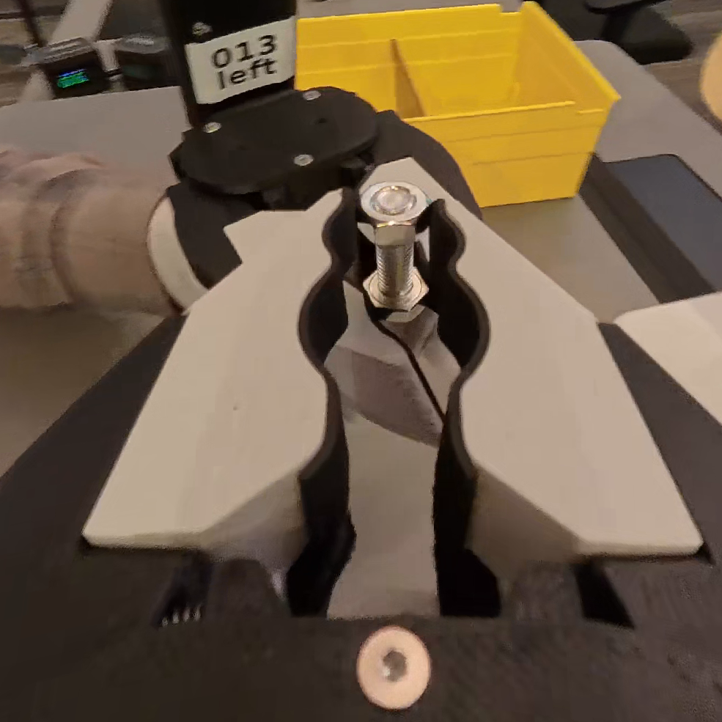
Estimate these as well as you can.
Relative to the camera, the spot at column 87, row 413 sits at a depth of 3 inches.
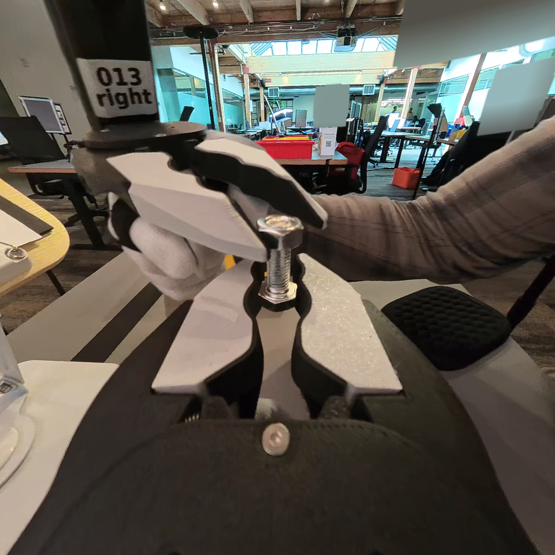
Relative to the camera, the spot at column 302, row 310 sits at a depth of 4 inches.
